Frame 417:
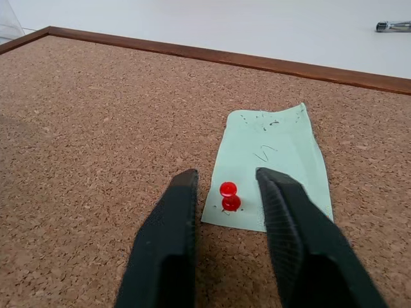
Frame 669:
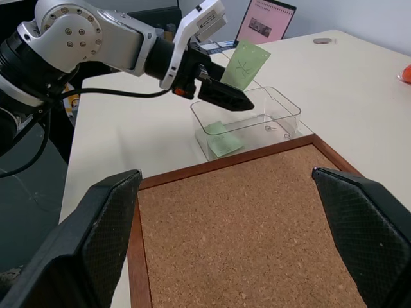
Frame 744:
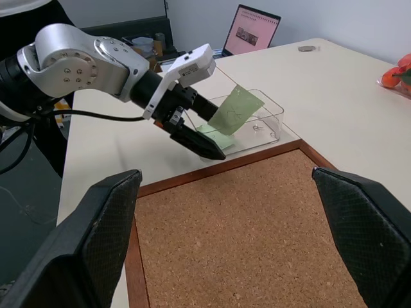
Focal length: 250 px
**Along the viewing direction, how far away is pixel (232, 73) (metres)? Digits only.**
0.658

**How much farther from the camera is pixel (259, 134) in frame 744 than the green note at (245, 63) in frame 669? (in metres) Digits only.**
0.106

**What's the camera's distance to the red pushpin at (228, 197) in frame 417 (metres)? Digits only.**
0.101

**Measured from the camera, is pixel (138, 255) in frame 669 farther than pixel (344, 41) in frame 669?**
No.

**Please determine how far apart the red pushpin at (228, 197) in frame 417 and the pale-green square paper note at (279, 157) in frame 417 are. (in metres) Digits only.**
0.036

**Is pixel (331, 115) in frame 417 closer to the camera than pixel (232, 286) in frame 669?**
Yes.

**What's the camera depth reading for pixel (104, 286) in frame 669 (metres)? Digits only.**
0.066

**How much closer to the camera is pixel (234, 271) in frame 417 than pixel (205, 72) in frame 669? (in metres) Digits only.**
0.215

